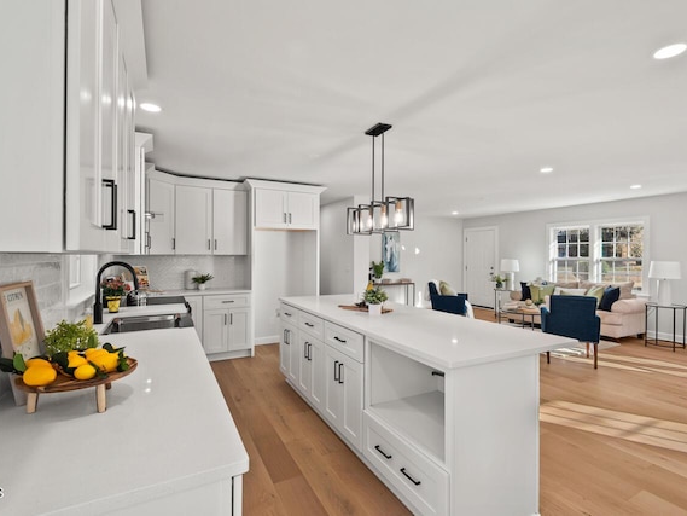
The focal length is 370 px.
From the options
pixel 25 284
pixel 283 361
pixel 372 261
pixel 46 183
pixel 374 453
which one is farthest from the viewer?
pixel 372 261

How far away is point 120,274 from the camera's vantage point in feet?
14.0

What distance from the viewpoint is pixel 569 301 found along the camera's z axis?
4652 millimetres

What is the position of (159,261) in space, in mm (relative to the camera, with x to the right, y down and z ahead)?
(-2459, 49, 5069)

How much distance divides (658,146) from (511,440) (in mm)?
3278

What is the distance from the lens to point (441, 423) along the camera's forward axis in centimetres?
210

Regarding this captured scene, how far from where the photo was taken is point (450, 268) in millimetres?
9934

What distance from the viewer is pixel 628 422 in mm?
3026

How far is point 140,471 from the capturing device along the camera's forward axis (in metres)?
0.81

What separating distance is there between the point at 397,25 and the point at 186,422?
1.80 meters

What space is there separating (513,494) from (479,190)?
186 inches

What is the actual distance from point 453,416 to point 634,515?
49.6 inches

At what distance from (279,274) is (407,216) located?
3456 mm

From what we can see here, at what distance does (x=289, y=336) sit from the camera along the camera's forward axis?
380 cm

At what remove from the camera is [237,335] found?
4.99 meters

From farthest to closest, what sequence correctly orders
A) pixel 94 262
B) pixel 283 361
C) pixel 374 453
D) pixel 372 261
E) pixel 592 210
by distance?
1. pixel 372 261
2. pixel 592 210
3. pixel 283 361
4. pixel 94 262
5. pixel 374 453

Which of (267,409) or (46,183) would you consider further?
(267,409)

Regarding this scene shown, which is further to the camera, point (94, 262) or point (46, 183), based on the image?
point (94, 262)

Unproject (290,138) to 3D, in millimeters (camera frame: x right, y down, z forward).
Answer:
(-475, -1072, 3369)

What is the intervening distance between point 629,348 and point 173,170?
6.88 m

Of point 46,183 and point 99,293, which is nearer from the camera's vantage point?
point 46,183

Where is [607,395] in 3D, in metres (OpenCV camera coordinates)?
(2.56, 1.33, 3.58)

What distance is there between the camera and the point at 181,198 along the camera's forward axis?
16.0ft
